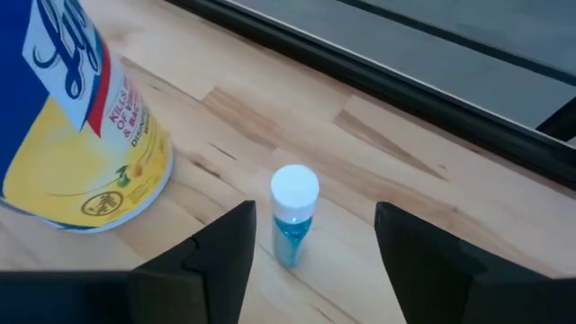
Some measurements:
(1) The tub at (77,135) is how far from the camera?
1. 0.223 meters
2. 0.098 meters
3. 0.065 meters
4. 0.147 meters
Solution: 4
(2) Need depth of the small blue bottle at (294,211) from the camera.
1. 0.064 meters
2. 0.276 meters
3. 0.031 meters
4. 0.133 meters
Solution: 4
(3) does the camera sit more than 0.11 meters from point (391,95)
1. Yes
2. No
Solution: 1
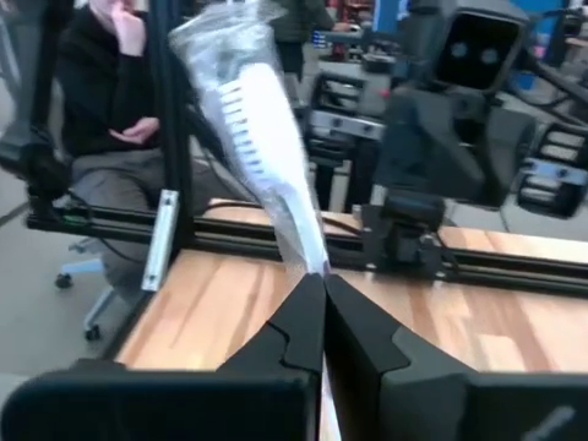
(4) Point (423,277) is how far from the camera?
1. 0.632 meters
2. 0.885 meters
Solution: 1
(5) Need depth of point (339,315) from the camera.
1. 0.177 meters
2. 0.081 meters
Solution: 2
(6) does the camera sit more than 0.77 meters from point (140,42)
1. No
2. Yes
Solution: 2
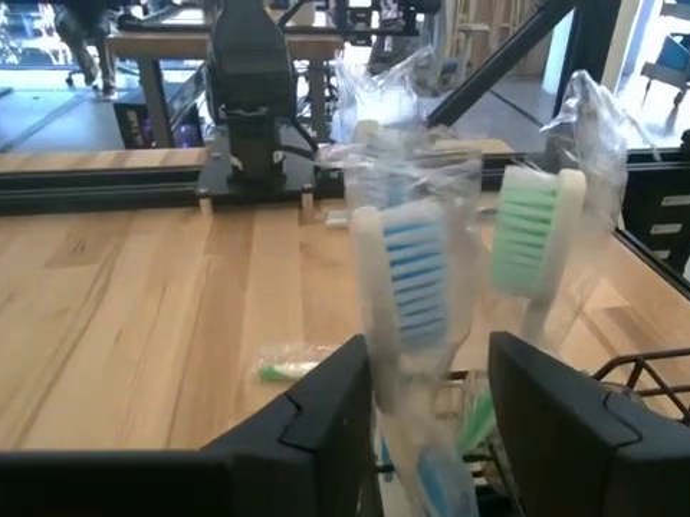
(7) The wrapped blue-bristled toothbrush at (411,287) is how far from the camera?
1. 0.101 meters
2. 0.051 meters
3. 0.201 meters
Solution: 1
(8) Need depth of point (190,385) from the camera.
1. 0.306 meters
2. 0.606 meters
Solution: 1
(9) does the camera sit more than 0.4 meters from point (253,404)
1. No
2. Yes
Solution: 1
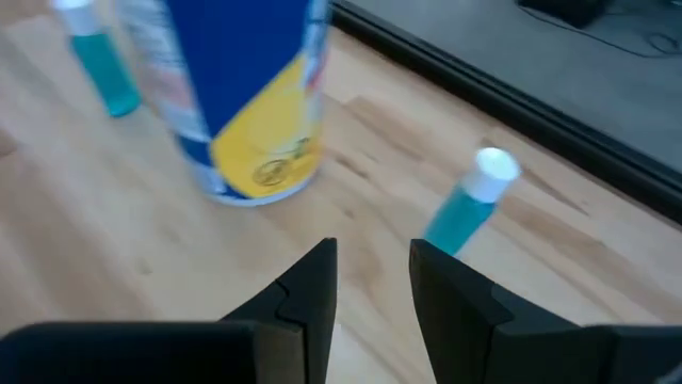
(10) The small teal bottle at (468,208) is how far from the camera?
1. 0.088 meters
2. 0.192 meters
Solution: 2
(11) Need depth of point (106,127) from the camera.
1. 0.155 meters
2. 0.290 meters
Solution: 2
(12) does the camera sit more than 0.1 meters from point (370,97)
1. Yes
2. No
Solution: 1
